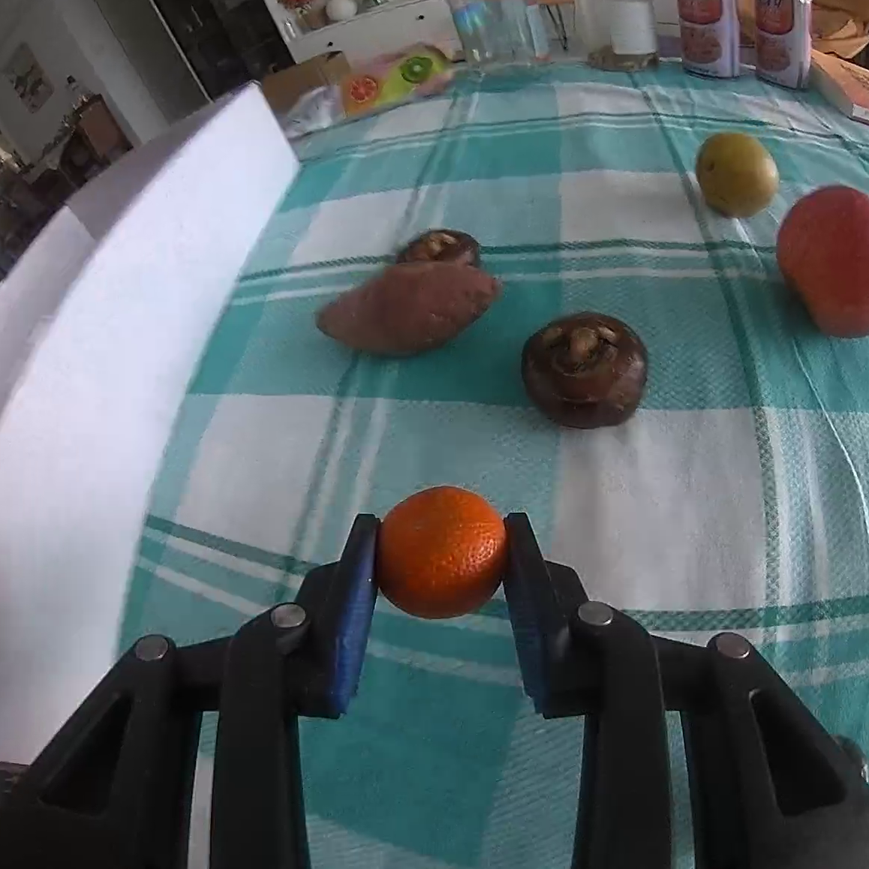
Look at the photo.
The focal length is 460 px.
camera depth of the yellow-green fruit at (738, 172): 180mm
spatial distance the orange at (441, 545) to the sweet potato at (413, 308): 106mm
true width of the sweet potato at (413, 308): 40mm
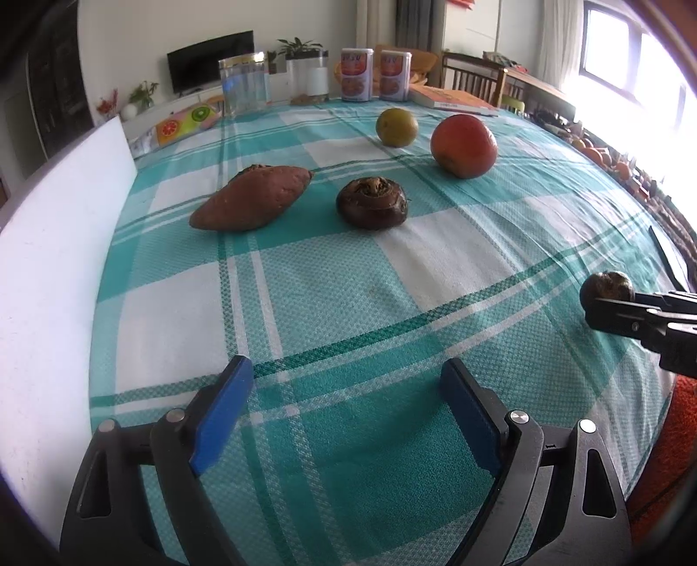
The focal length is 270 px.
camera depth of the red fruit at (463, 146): 202mm
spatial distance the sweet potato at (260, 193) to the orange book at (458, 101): 550mm
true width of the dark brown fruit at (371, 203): 47mm
